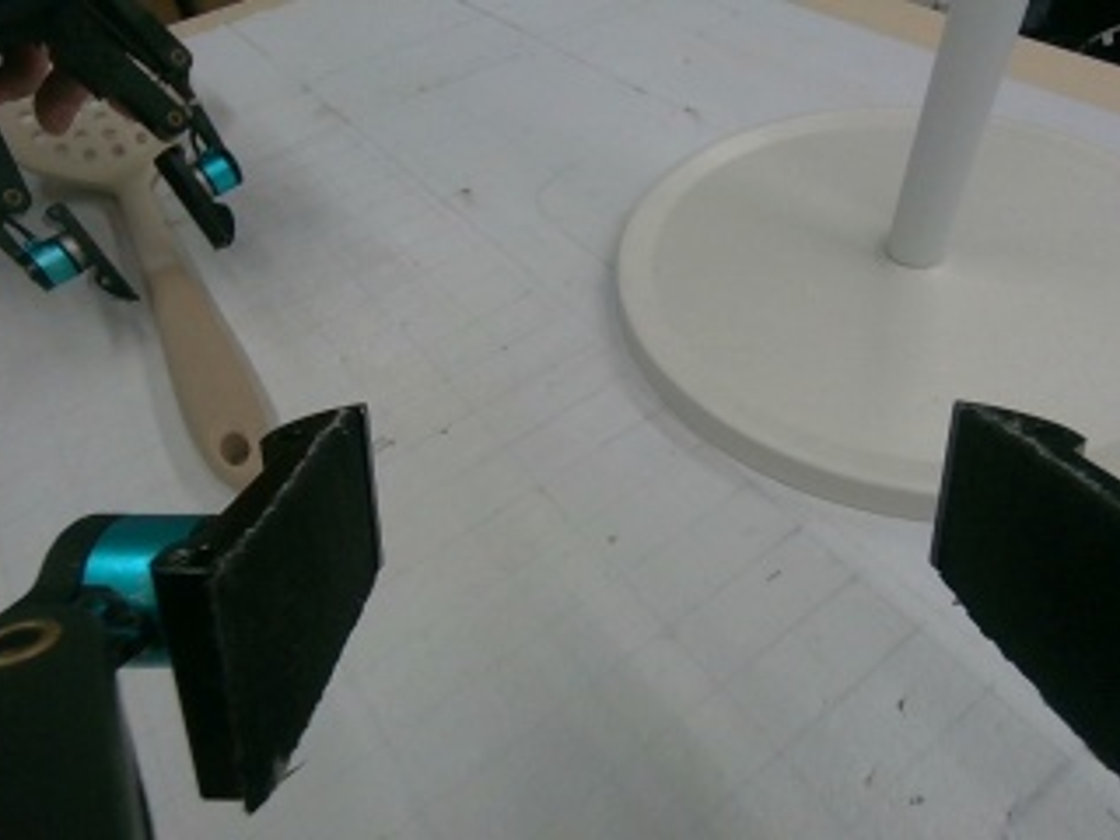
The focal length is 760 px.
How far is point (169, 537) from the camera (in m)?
0.08
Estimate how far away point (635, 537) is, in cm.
21.1
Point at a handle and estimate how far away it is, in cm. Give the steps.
Position in the image: (215, 376)
Endpoints: (162, 342), (223, 316)
Apparent size = √((223 − 162)² + (342 − 316)²) = 66 px
True size ≈ 2.3 cm
Distance = focal length × true size ÷ apparent size = 760 × 2.3 ÷ 66 = 26.5 cm
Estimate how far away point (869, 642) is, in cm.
18.4
